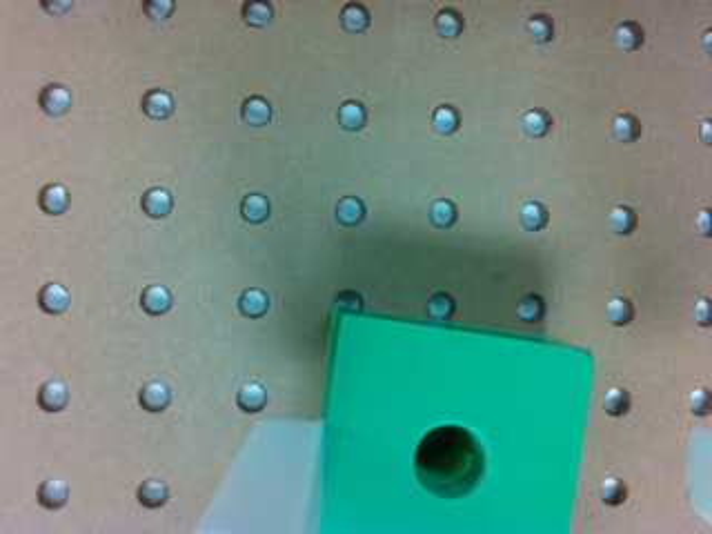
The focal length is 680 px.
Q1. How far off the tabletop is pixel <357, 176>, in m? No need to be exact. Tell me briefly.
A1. It's 0.00 m up.

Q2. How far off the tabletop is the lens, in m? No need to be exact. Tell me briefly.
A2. The camera is at 0.18 m.

